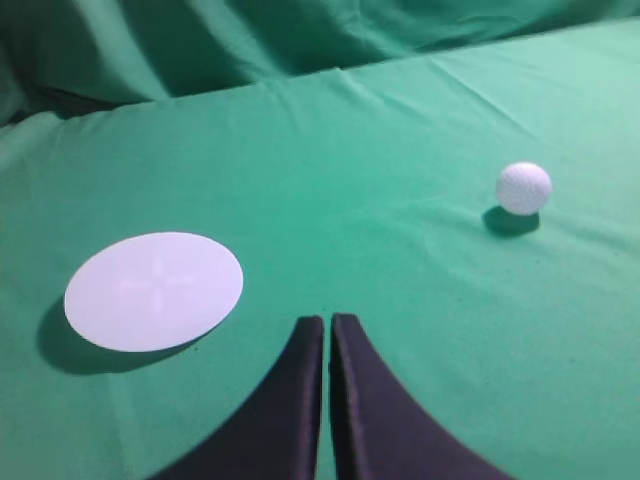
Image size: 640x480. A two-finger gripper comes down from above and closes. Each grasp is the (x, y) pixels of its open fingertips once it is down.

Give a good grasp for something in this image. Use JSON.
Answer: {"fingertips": [[481, 198], [560, 212]]}

